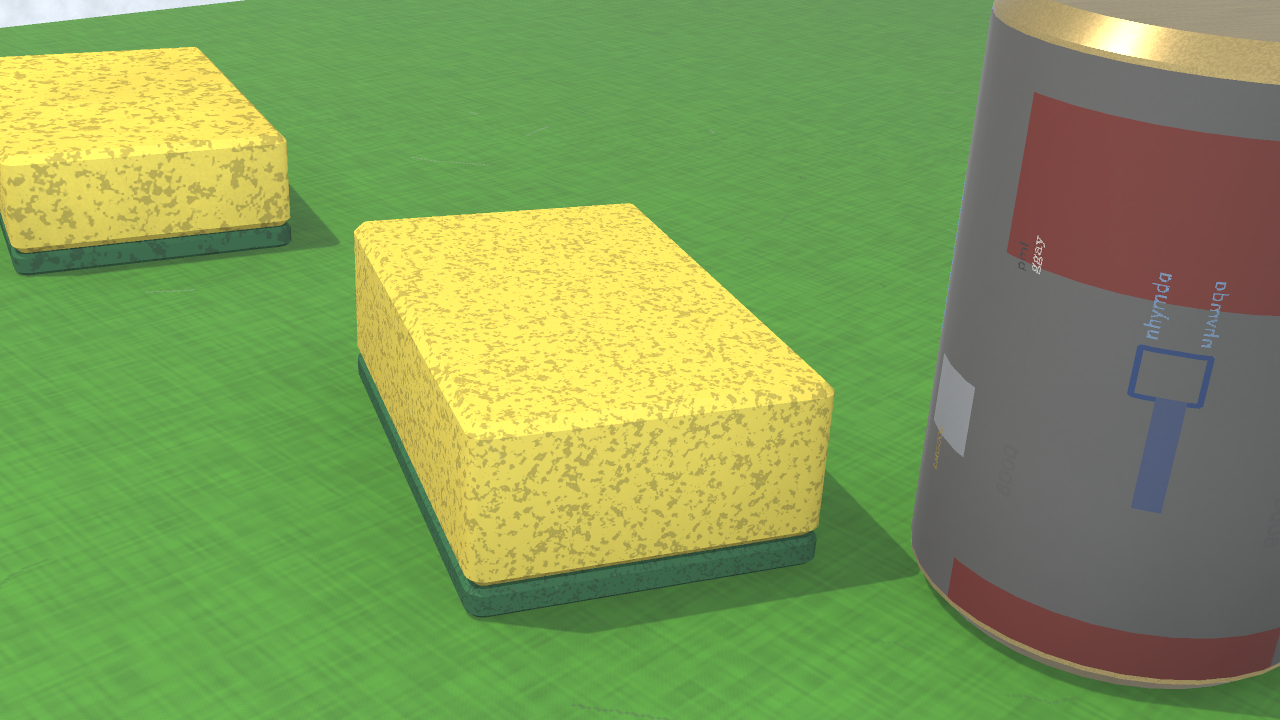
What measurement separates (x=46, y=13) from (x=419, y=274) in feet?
9.135

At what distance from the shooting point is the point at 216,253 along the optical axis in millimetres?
404

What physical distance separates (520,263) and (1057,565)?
0.128 meters

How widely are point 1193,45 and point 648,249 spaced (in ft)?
0.458

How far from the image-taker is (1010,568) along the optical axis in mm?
244

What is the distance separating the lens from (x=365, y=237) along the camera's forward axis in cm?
31.7

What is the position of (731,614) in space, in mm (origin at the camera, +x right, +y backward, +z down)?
(16, -259, 46)

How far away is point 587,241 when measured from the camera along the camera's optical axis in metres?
0.320

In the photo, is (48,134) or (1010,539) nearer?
(1010,539)

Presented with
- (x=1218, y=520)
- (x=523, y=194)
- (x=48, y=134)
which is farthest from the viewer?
(x=523, y=194)

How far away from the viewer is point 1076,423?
0.748ft

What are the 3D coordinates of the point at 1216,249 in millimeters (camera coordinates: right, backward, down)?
(84, -209, -16)

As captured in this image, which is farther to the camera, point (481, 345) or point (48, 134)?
point (48, 134)

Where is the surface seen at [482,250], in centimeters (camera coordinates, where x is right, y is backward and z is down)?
(-3.4, -31.2, -2.4)

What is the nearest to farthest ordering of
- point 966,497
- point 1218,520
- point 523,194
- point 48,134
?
point 1218,520
point 966,497
point 48,134
point 523,194

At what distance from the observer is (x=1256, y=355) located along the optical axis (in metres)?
0.215

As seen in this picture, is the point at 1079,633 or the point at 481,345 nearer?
the point at 1079,633

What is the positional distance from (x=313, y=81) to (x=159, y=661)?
1.261 ft

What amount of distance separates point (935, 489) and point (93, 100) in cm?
28.5

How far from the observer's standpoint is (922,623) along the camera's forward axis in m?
0.259

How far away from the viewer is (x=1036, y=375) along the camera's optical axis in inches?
9.07

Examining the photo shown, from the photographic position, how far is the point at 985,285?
9.34 inches

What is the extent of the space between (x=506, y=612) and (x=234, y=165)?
0.194 meters
